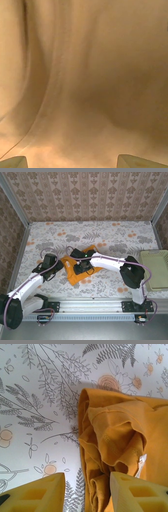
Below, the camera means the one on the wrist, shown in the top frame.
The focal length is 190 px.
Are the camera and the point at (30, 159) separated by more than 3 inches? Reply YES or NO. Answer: YES.
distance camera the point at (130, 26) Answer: 4.1 inches.
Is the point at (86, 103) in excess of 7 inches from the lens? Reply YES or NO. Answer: NO.
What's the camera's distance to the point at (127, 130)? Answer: 4.5 inches.
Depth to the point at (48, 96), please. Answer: 4.5 inches.
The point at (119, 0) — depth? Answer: 4.1 inches.
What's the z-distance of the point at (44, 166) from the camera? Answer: 4.8 inches.
